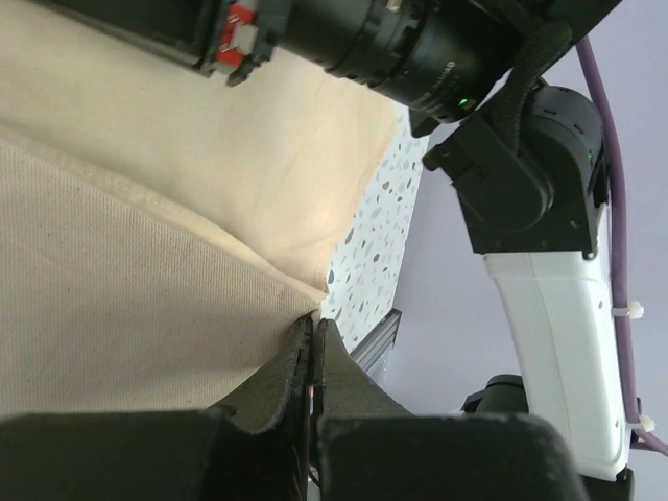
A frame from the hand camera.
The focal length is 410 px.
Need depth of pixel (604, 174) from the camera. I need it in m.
Approximately 0.209 m.
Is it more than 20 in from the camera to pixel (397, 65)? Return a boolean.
false
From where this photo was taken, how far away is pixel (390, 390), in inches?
The depth is 34.8 in.
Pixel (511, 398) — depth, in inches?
Somewhere near 13.1 in.
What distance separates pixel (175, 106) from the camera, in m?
Approximately 0.226 m.
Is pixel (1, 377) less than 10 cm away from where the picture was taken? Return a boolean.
false
